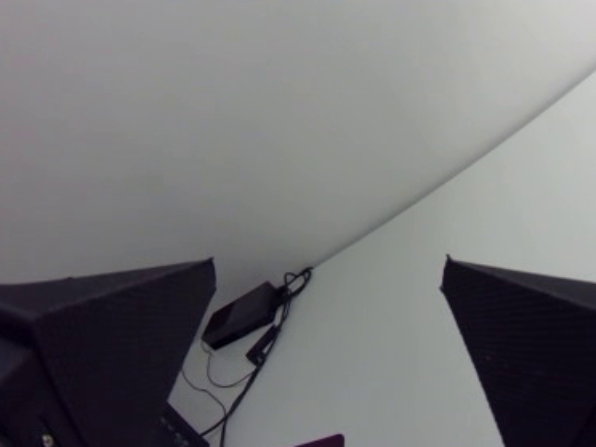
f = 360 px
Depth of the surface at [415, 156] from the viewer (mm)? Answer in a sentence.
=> The z-distance from the camera to the surface at [415, 156] is 792mm.
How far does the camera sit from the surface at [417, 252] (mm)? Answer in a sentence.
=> Seen from the camera, the surface at [417, 252] lies at a depth of 687mm.
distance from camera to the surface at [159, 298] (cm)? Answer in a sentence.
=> From the viewpoint of this photo, the surface at [159, 298] is 7.9cm away.
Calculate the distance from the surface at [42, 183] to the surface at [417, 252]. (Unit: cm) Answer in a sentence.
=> The surface at [42, 183] and the surface at [417, 252] are 112.0cm apart.
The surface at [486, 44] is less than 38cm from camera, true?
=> No
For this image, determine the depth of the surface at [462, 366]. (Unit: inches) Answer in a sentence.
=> The distance from the camera to the surface at [462, 366] is 16.4in.
